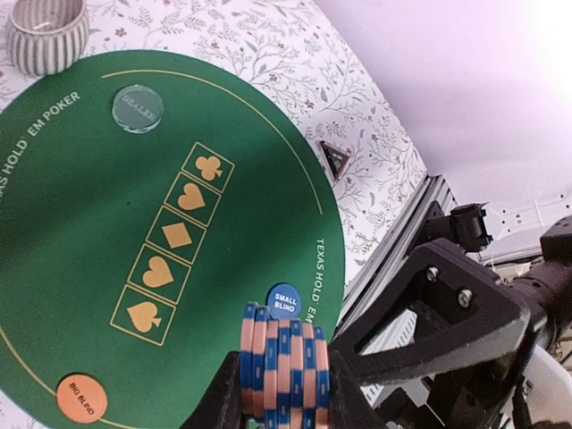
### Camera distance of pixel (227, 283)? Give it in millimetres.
321 mm or so.

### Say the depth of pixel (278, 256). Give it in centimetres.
It's 36.8 cm away.

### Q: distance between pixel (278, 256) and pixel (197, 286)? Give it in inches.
Around 4.3 in.

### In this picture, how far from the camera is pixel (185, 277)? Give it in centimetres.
Depth: 29.6 cm.

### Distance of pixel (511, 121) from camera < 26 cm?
No

